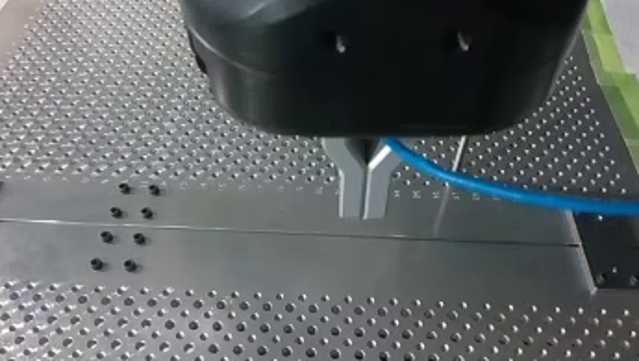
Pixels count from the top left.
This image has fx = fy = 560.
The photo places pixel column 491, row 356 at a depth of 46 centimetres.
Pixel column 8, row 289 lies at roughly 49 centimetres from the camera.
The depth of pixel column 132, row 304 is 49 centimetres.
